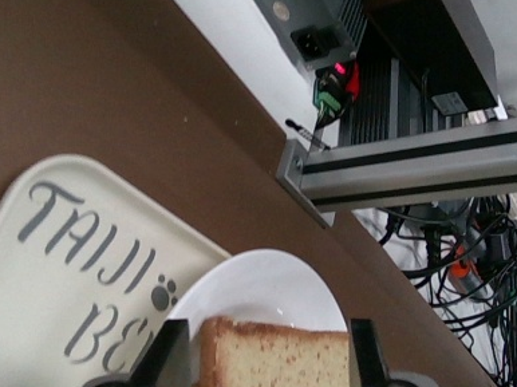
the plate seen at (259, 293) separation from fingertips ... 17.0 centimeters
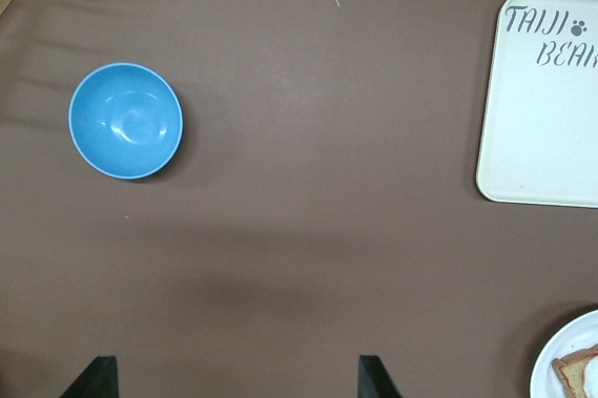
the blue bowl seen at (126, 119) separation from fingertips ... 42.3 centimeters
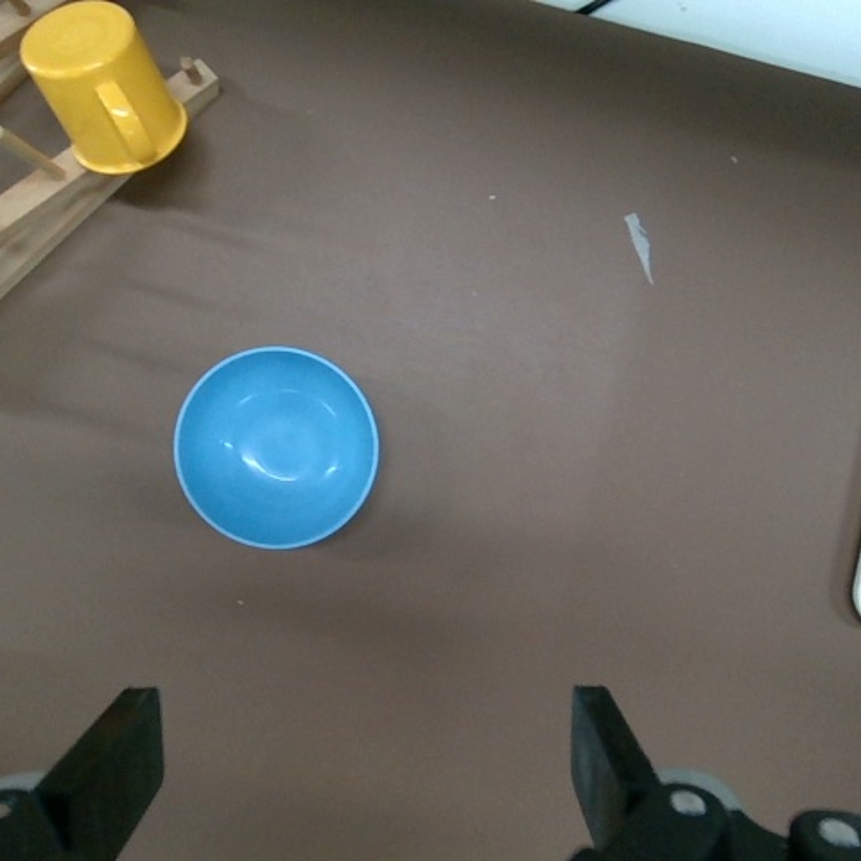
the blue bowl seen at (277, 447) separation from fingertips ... 34.8 centimeters
